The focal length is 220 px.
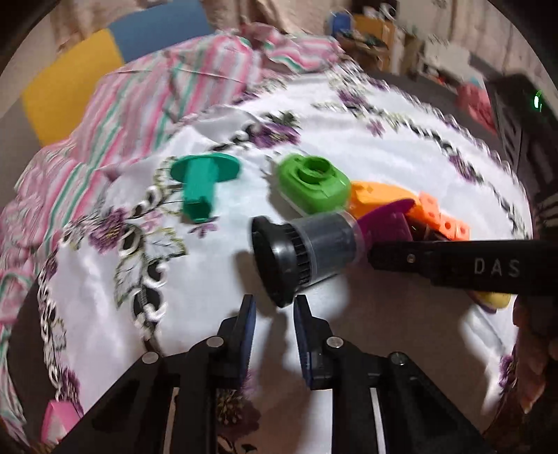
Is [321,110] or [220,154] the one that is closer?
[220,154]

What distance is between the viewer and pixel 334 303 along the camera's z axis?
14.5 centimetres

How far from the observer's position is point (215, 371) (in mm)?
65

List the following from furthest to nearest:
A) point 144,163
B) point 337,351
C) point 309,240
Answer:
point 144,163, point 309,240, point 337,351

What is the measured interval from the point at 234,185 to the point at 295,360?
168 millimetres

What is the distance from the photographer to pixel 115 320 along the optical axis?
0.147 m

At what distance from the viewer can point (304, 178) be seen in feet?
0.534

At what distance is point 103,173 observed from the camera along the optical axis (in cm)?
32.9

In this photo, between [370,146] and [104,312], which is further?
[370,146]

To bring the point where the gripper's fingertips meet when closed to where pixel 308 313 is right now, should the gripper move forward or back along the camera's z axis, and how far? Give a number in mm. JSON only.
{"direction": "back", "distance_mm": 33}

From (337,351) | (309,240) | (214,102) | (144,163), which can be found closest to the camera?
(337,351)

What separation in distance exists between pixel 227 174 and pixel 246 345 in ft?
0.558

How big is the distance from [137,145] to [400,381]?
1.753 ft

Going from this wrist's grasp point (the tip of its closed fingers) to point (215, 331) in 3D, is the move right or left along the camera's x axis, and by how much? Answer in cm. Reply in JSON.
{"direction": "left", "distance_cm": 4.1}

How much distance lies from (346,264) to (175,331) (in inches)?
5.15

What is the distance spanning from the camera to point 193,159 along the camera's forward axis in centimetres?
18.4

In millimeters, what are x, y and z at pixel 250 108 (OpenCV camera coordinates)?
(-39, -224, 303)

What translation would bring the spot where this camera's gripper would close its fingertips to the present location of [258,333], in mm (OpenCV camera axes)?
(-11, 26, 7)

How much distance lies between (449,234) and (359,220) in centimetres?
9.9

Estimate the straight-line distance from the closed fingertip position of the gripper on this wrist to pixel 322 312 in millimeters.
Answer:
39

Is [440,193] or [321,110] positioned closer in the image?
[440,193]

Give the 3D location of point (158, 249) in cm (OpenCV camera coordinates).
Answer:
(-10.5, 0.5, 17.4)

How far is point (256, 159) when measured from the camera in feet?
0.751

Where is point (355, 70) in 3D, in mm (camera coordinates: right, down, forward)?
(218, -468, 405)

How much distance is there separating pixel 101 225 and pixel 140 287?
12.0 centimetres

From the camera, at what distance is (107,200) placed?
22.1 centimetres

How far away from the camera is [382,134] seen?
0.248m
